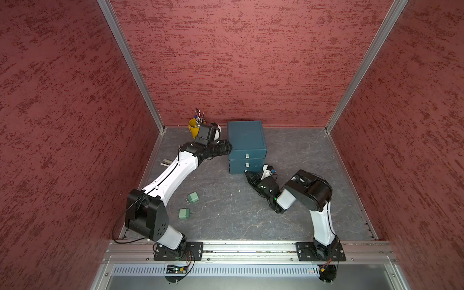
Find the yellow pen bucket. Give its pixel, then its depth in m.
(192, 123), 1.130 m
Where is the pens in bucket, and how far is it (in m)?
(200, 119), 1.030 m
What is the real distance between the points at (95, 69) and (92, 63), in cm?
2.6
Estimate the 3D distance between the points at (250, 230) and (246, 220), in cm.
4.5
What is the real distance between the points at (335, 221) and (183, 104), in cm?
107.3
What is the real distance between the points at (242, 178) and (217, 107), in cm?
48.1
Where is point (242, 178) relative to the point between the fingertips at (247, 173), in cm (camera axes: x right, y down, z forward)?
-2.6, 3.0, 1.8
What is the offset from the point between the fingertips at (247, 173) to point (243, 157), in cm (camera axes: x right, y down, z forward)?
-2.3, -9.8, -11.1
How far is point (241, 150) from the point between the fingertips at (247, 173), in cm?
19.1
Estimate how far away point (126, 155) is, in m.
0.88
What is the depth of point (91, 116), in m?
0.68
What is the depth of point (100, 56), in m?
0.71
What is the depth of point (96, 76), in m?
0.69
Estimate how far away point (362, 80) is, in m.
0.95
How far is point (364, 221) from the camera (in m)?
0.86
